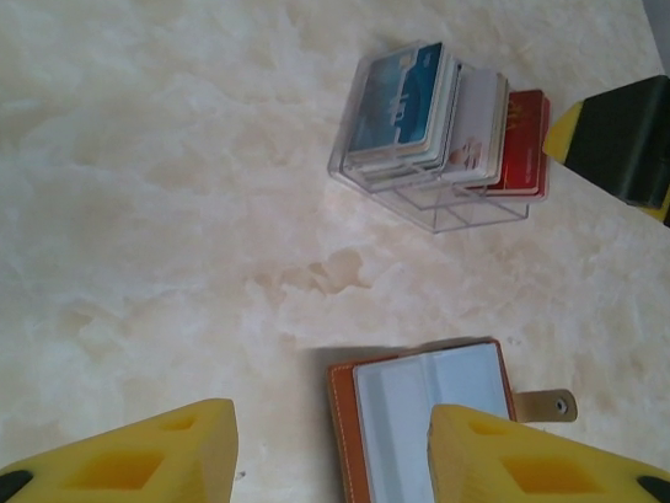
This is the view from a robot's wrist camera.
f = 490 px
The camera is separated from the credit cards at 402,100 by 0.31 m.
The camera is separated from the faint stain at 326,272 by 0.30 m.
The camera is separated from the surface at 331,315 by 0.29 m.
The camera is separated from the surface at 594,315 by 0.44 m.
The camera is separated from the surface at 391,419 by 0.28 m.
The camera is separated from the surface at 537,182 by 0.30 m.
The surface at 403,451 has a depth from the camera of 0.28 m.
